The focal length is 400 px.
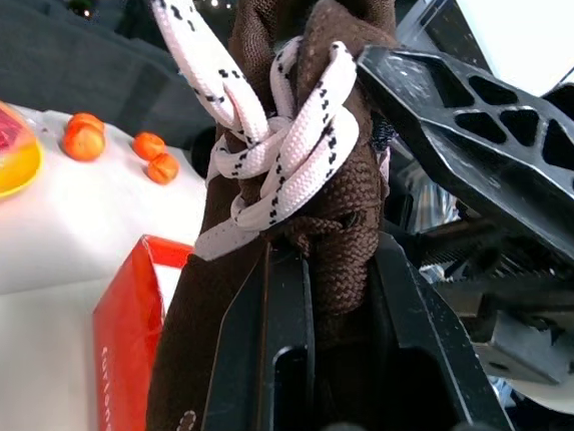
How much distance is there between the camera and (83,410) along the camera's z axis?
252mm

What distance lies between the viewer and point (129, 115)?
54.4 cm

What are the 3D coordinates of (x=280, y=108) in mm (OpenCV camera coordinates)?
(-1, -22, 84)

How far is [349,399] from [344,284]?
19 mm

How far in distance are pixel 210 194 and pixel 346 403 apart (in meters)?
0.06

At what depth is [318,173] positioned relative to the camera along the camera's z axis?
0.237ft

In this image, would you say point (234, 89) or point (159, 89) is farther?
point (159, 89)

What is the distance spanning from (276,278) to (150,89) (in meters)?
0.53

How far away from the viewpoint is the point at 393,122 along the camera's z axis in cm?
8.1

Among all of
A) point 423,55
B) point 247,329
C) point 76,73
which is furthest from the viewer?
point 76,73

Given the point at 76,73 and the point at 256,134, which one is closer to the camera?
the point at 256,134

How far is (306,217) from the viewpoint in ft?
0.24

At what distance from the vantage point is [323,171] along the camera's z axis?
0.238ft

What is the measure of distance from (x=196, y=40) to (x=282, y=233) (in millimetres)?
37

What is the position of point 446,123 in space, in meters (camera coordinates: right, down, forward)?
(0.031, -0.018, 0.076)

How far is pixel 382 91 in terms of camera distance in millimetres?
78

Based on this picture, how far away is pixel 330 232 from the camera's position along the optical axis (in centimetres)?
7.2

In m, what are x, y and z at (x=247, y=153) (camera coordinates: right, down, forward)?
(-0.008, -0.013, 0.081)

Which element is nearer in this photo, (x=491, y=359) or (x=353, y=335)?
(x=353, y=335)

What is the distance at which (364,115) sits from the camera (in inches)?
3.14

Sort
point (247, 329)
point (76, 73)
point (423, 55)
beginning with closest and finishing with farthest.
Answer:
point (247, 329)
point (423, 55)
point (76, 73)
